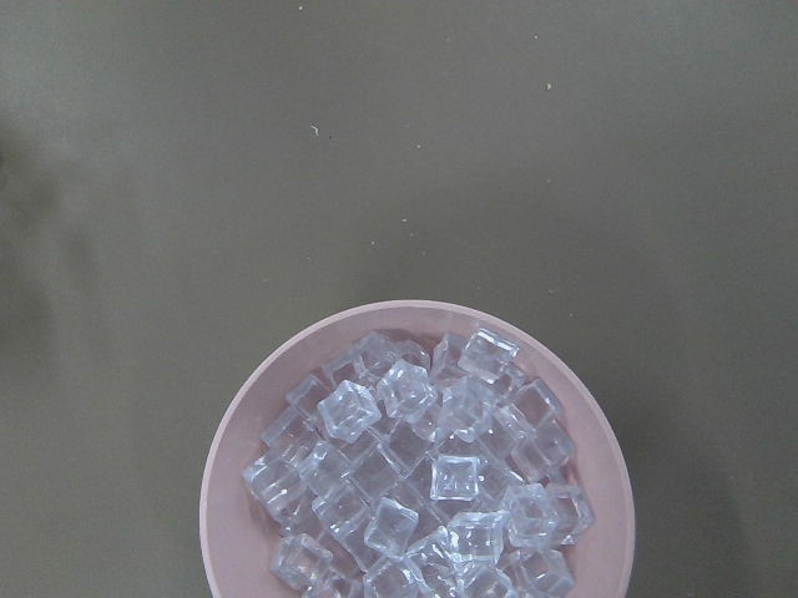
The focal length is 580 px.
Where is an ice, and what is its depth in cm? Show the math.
Location: (350, 410)
Edge pixels: (328, 430), (369, 391)
Apparent size = sqrt((369 - 328)**2 + (430 - 391)**2) = 57 px
Physical size ~ 2.9 cm
Depth = focal length * physical size / apparent size = 580 * 2.9 / 57 = 29.5 cm
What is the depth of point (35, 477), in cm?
37.6
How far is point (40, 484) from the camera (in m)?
0.38
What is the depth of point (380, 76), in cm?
38.1
